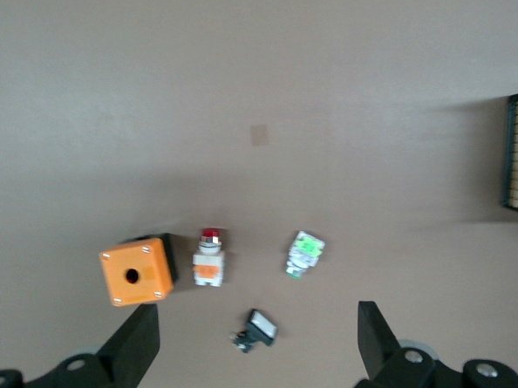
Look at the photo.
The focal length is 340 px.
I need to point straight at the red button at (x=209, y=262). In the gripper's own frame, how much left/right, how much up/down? left by 9.3cm, down by 8.0cm
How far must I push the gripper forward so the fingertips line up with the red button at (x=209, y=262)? roughly 31.0cm
